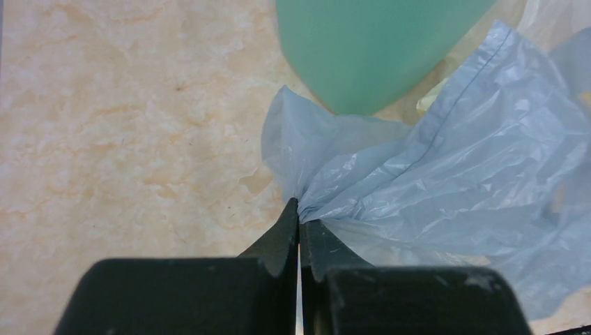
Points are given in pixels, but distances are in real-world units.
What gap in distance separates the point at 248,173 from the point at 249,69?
0.492ft

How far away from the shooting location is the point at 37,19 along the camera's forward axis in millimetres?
436

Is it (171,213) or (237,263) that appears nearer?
(237,263)

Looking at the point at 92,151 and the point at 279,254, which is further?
the point at 92,151

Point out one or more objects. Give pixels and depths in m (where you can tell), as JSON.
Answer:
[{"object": "pale blue bag", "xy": [447, 160]}, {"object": "table", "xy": [104, 139], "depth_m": 0.394}]

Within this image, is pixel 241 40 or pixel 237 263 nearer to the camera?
pixel 237 263

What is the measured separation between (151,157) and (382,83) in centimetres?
29.9

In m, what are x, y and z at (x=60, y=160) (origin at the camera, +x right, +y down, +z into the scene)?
(-0.312, -0.010, 0.386)

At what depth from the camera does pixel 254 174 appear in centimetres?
38.8

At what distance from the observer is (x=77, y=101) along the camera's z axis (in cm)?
40.7

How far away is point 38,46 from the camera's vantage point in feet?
1.395

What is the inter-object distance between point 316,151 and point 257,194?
24.3cm

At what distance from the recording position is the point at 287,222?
0.111 meters

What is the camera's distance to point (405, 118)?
412 millimetres

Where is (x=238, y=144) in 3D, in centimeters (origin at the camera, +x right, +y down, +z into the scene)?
(-8.1, -3.0, 39.7)

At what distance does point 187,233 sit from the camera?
1.210ft

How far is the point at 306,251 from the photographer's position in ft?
0.278

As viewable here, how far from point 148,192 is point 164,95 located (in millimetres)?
135
